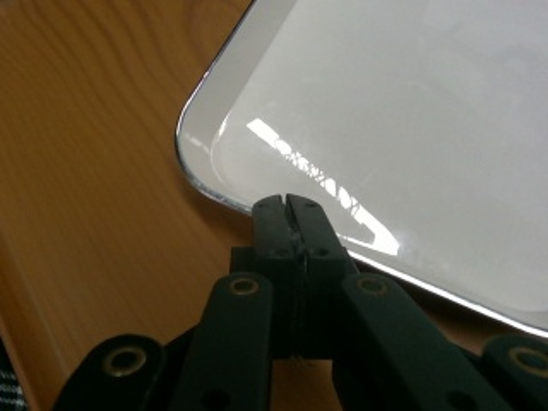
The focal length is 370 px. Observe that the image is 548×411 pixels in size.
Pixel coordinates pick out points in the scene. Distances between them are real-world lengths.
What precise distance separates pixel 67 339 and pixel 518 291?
0.483 feet

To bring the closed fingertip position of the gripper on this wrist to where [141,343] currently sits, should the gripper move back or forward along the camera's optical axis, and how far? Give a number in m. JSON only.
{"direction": "back", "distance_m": 0.057}

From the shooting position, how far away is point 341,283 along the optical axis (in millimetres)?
71

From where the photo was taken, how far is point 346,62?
16.1 centimetres

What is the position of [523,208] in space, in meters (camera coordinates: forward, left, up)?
(0.132, -0.085, -0.001)

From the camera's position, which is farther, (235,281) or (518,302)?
(518,302)

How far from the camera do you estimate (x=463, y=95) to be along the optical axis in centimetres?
14.8

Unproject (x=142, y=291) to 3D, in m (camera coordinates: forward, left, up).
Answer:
(0.136, 0.049, -0.032)

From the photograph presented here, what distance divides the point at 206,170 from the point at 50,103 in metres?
0.096

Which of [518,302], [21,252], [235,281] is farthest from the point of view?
[21,252]

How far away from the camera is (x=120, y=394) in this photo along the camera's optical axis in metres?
0.047

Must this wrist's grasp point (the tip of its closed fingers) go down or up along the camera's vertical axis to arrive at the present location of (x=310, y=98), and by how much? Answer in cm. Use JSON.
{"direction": "up", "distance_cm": 5.1}

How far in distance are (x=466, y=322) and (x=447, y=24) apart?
12.5 cm

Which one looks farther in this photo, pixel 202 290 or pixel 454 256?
pixel 202 290

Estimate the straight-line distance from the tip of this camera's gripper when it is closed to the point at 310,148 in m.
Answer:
0.043

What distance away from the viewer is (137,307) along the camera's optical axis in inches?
5.27

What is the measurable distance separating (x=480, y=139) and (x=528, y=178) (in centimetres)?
2.1

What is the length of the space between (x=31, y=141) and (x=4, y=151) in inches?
0.57

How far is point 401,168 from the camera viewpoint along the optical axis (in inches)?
5.58

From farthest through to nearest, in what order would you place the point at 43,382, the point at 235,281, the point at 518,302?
the point at 43,382
the point at 518,302
the point at 235,281

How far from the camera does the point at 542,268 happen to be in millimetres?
107

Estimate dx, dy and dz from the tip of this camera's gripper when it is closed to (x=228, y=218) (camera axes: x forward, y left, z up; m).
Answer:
(0.028, 0.020, 0.002)

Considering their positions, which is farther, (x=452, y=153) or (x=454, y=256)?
(x=452, y=153)

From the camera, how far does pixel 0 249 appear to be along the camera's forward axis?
0.480ft

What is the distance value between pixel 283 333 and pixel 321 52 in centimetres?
13.0

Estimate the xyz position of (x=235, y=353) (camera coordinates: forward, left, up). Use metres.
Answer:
(0.052, 0.006, -0.021)

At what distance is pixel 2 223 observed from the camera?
6.06 inches
